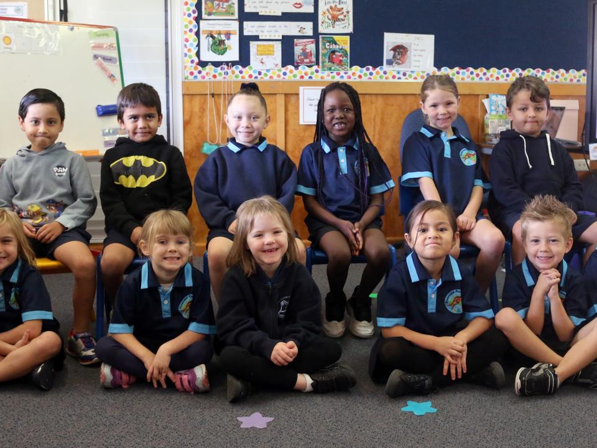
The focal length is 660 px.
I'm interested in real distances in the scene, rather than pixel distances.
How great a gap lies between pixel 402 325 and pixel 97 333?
1044mm

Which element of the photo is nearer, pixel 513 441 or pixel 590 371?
pixel 513 441

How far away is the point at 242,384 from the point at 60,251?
85 centimetres

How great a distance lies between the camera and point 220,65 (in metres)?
3.61

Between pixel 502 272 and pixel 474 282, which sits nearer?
pixel 474 282

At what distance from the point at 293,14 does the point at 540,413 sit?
101 inches

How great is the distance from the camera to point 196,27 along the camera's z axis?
3.57 metres

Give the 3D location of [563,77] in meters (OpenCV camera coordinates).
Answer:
(1.59, -0.88, 3.95)

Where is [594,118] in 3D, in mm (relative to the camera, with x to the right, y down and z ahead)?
(1460, -519, 3243)

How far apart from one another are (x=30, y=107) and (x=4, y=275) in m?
0.78

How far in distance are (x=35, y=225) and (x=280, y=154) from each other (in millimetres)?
938

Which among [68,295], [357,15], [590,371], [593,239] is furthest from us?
[357,15]

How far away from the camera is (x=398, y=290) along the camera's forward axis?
2.01 metres

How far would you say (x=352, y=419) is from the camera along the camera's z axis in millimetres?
1765

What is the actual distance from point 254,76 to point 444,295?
79.5 inches

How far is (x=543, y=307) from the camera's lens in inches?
79.0

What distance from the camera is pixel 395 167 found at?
3902mm

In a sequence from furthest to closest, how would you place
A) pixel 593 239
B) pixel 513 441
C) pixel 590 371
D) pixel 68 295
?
pixel 68 295
pixel 593 239
pixel 590 371
pixel 513 441

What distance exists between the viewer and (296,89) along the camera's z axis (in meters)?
3.68

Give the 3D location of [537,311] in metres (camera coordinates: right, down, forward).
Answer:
(0.73, 0.27, 2.01)

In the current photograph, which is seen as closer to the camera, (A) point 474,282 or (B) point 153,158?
(A) point 474,282

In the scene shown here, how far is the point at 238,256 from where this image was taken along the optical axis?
2018 mm

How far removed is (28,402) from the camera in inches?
73.7
